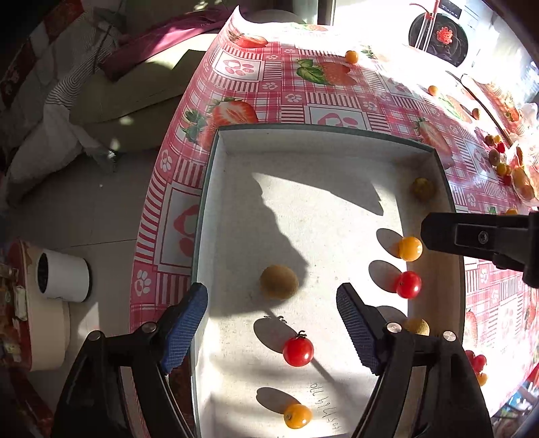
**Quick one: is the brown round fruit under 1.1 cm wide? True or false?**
false

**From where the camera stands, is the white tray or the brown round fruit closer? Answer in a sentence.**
Depth-wise, of the white tray and the brown round fruit, the nearer is the brown round fruit.

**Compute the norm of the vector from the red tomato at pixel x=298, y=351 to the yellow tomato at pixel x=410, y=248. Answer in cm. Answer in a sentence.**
The distance from the red tomato at pixel x=298, y=351 to the yellow tomato at pixel x=410, y=248 is 11.6 cm.

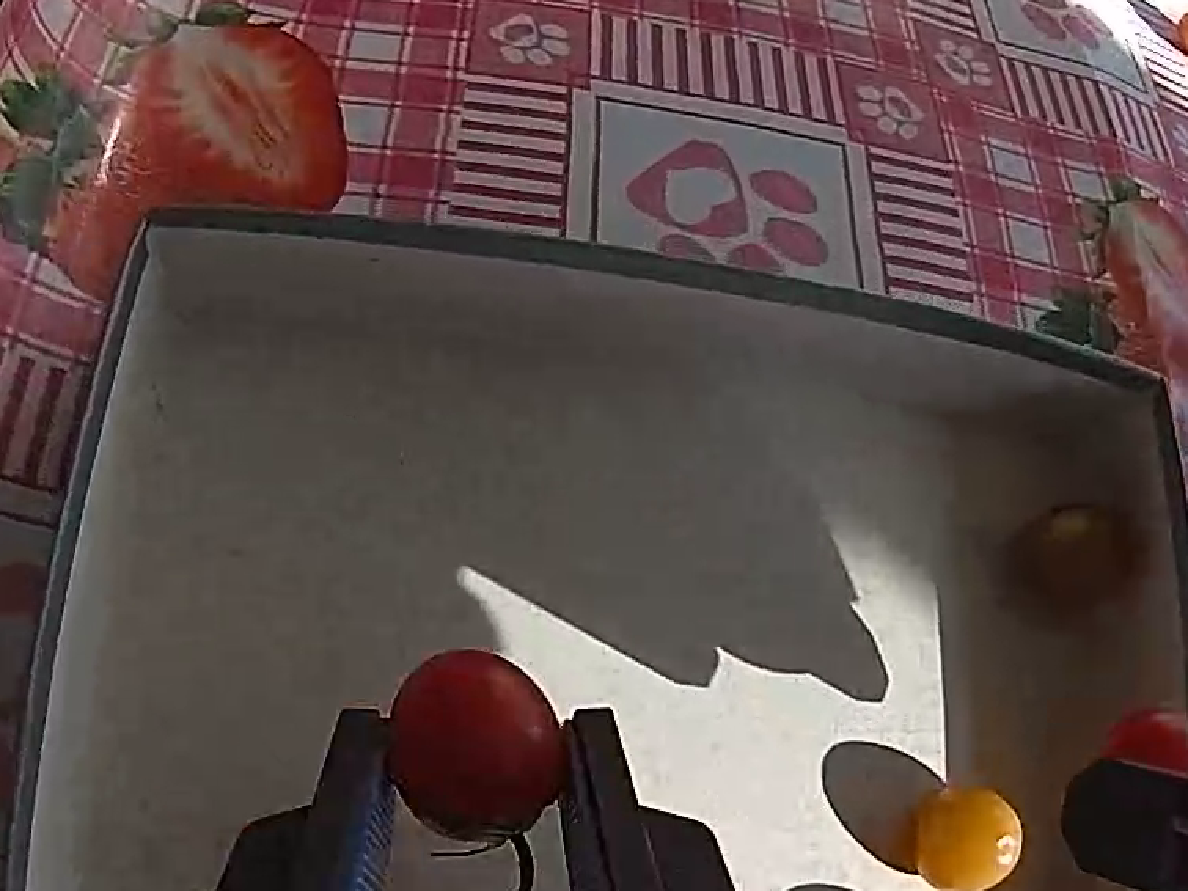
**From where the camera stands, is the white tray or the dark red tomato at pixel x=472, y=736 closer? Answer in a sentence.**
Depth-wise, of the white tray and the dark red tomato at pixel x=472, y=736, the nearer is the dark red tomato.

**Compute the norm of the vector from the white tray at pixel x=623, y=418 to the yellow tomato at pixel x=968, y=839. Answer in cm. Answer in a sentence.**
The distance from the white tray to the yellow tomato at pixel x=968, y=839 is 10.7 cm.

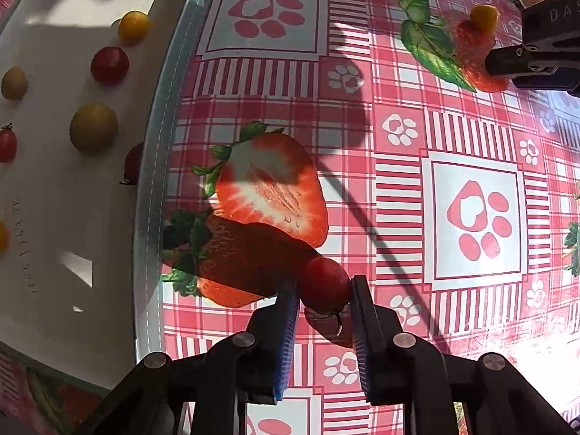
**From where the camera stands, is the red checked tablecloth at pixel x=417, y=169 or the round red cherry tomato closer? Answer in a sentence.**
Depth-wise, of the red checked tablecloth and the round red cherry tomato, the nearer is the round red cherry tomato.

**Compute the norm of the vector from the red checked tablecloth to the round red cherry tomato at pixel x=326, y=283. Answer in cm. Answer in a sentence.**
The distance from the red checked tablecloth to the round red cherry tomato is 8.0 cm.

